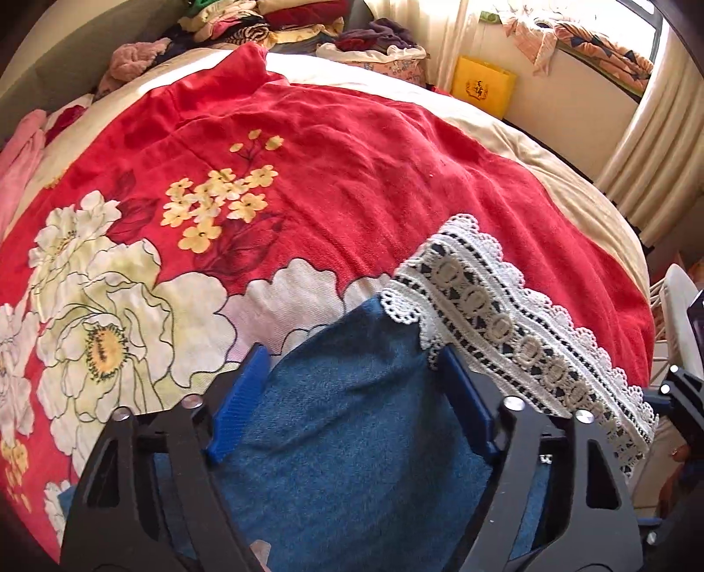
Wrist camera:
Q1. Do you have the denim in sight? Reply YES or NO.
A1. YES

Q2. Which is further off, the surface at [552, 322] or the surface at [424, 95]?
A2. the surface at [424, 95]

